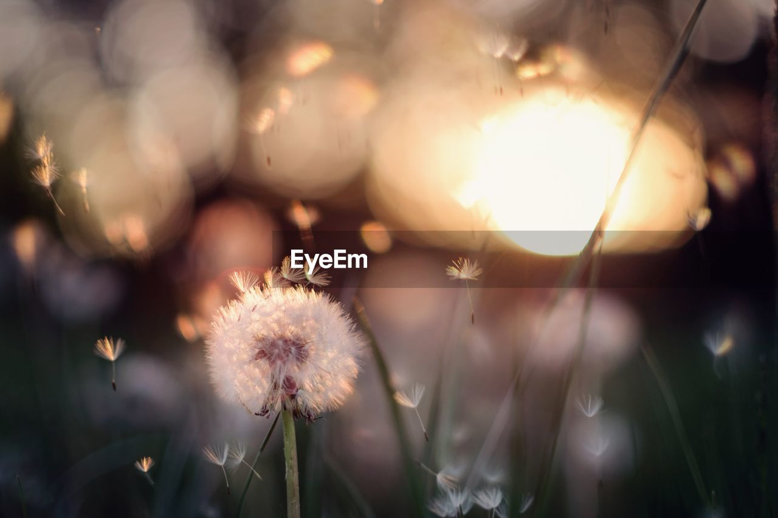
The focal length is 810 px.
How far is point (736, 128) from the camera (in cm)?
32.3
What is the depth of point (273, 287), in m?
0.221
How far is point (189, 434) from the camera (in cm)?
26.7
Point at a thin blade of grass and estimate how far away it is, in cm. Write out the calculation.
Location: (566, 390)
Endpoints: (538, 513), (600, 240)
Size in the image = √((600 − 538)² + (513 − 240)²) = 280 px
Physical size ≈ 7.9 cm
Depth = focal length × physical size / size in the image = 810 × 7.9 / 280 = 22.9 cm
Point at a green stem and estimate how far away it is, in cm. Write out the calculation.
Location: (393, 408)
Endpoints: (357, 299), (421, 512)
Size in the image = √((421 − 357)² + (512 − 299)²) = 222 px
Physical size ≈ 6.6 cm
Depth = focal length × physical size / size in the image = 810 × 6.6 / 222 = 24.1 cm
